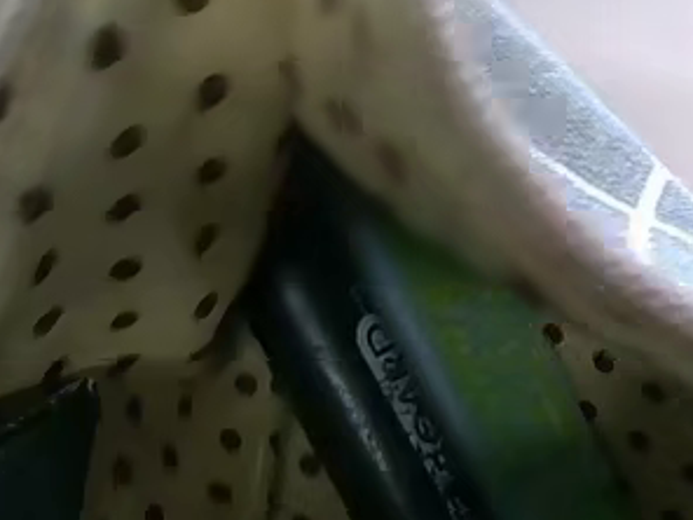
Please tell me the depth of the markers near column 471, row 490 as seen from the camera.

100 millimeters.

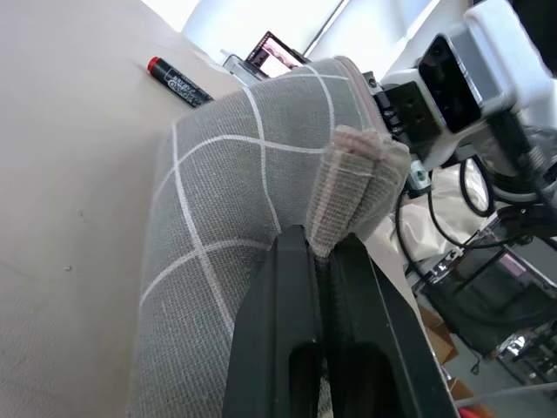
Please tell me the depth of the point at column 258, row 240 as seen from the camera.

104 millimeters.

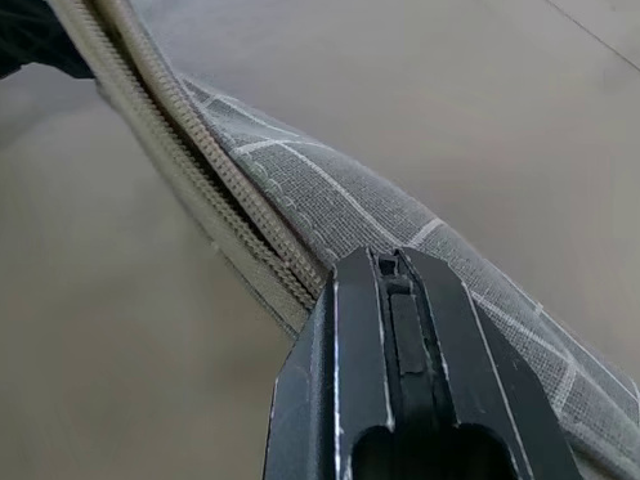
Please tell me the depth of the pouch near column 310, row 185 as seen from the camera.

106 millimeters.

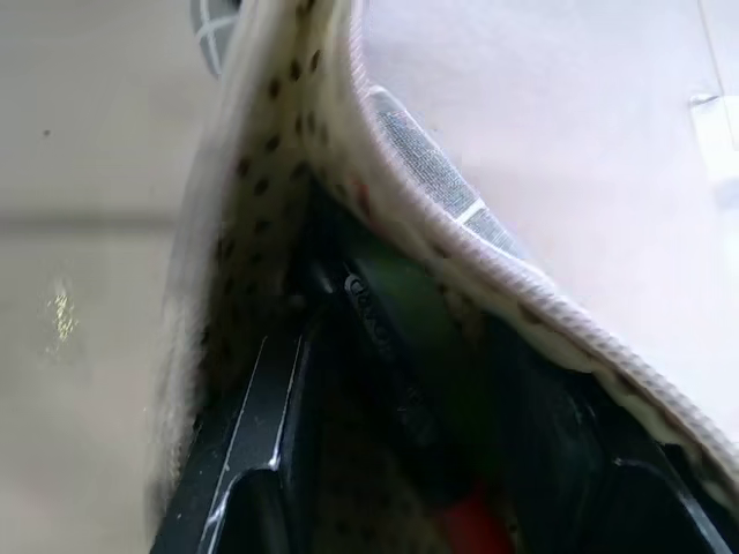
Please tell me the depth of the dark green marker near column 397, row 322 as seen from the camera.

93 millimeters.

